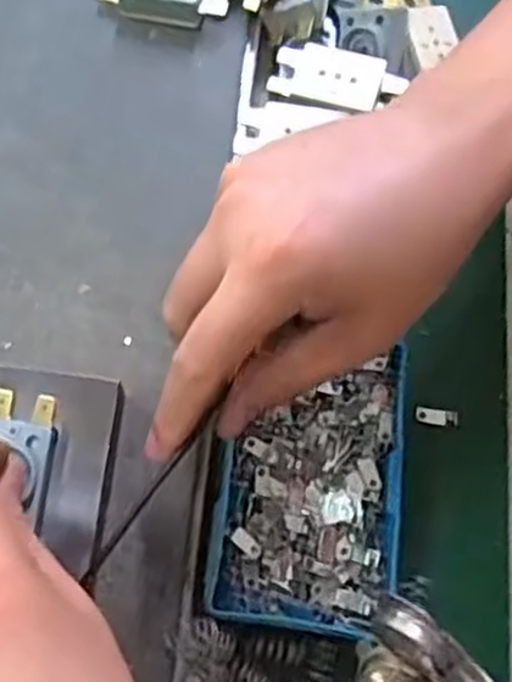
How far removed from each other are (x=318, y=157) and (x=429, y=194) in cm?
3.6

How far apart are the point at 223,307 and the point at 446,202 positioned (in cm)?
7.5

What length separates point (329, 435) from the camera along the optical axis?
33.9 centimetres

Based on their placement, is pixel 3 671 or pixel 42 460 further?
pixel 42 460

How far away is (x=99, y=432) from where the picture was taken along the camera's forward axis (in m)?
0.293

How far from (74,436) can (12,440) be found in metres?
0.023

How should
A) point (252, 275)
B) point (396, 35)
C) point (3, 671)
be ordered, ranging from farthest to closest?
point (396, 35) → point (252, 275) → point (3, 671)

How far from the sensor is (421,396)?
1.201ft

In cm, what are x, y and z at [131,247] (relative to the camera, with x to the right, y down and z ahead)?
(-5.2, -3.9, 33.8)

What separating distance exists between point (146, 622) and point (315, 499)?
0.263ft

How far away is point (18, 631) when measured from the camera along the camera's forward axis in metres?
0.186

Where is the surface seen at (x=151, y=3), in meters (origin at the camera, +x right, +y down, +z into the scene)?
(-0.046, -0.149, 0.350)

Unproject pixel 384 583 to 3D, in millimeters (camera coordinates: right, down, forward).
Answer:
(47, 90, 327)

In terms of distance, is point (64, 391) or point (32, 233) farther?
point (32, 233)

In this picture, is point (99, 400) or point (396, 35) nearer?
point (99, 400)

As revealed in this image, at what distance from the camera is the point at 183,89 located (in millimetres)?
355

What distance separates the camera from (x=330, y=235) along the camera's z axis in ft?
0.808

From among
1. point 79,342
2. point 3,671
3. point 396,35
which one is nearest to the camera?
point 3,671

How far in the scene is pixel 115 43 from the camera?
1.188 ft

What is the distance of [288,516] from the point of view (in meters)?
0.333

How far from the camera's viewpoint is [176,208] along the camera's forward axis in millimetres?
341

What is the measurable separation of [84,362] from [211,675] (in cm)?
12.3

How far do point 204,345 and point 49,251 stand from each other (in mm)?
112
